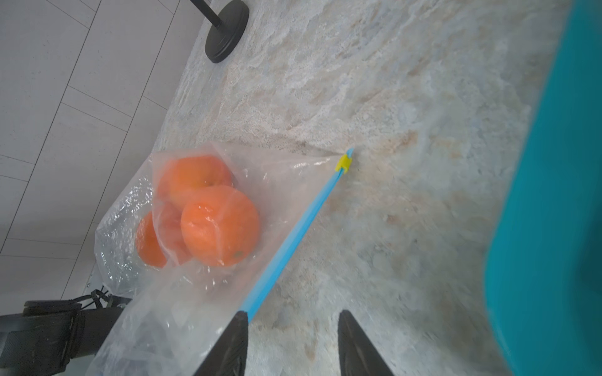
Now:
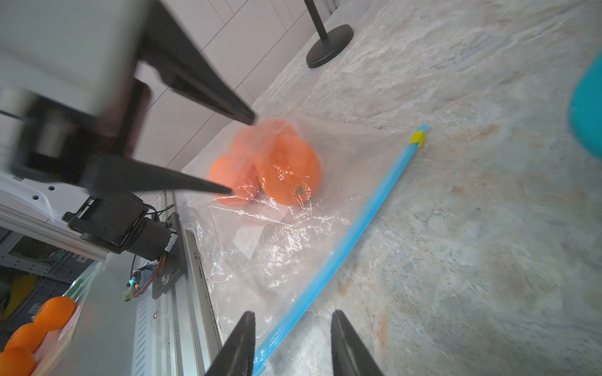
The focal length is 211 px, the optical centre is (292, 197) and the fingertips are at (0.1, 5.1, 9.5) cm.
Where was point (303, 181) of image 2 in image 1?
[240, 241]
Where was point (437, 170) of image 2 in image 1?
[369, 195]
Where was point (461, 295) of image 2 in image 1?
[418, 345]
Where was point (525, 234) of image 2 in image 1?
[462, 267]
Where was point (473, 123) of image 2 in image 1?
[392, 130]
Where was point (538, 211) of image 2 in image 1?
[469, 238]
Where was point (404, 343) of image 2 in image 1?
out of view
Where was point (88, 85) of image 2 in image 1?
out of view
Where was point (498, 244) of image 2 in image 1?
[440, 282]
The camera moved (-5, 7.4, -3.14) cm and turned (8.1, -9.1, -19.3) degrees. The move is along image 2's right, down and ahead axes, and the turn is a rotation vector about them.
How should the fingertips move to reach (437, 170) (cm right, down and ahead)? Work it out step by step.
Same point in image 1: (369, 195)
Lens distortion: small
Corrected for the turn = (369, 195) rotated by (-8.1, 9.1, 19.3) degrees = (402, 260)
Disparity in y = 260 − 170 = 90 px
Pixels from centre = 260 − 197 = 63 px
Depth = (focal length × move down − pixels from centre × move ahead) / disparity = (211 × 7.4 − 63 × (-3.14)) / 90 = (1561.4 − (-197.82)) / 90 = 1759.22 / 90 = 19.5 cm
Right of the camera ≈ 13.5 cm
Down from the camera ≈ -2.4 cm
From the fingertips = (right, down, depth) − fingertips = (13.5, -2.4, 19.5) − (0.1, 5.1, 9.5) = (13.4, -7.5, 10.0) cm
Would closing now pinch that exact spot? no
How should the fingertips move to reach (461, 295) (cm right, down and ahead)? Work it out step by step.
Same point in image 1: (418, 345)
Lens distortion: small
Corrected for the turn = (418, 345) rotated by (-8.1, 9.1, 19.3) degrees = (412, 465)
Disparity in y = 465 − 295 = 170 px
Pixels from centre = 465 − 197 = 268 px
Depth = (focal length × move down − pixels from centre × move ahead) / disparity = (211 × 7.4 − 268 × (-3.14)) / 170 = (1561.4 − (-841.52)) / 170 = 2402.92 / 170 = 14.1 cm
Right of the camera ≈ 11.3 cm
Down from the camera ≈ 6.1 cm
From the fingertips = (right, down, depth) − fingertips = (11.3, 6.1, 14.1) − (0.1, 5.1, 9.5) = (11.2, 1.0, 4.6) cm
Would closing now pinch that exact spot? no
